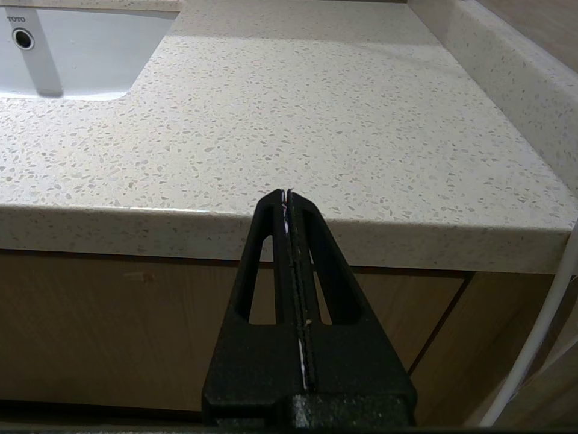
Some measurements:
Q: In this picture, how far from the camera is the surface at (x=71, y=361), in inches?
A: I'd say 13.8 in.
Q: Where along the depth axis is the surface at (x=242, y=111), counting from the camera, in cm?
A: It's about 30.1 cm away.
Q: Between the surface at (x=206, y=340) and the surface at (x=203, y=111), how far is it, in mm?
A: That's roughly 189 mm.
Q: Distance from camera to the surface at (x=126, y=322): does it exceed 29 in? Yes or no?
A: no
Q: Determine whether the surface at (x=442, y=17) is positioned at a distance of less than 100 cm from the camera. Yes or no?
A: yes
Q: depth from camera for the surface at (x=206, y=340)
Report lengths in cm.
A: The surface at (x=206, y=340) sits about 32.4 cm away.
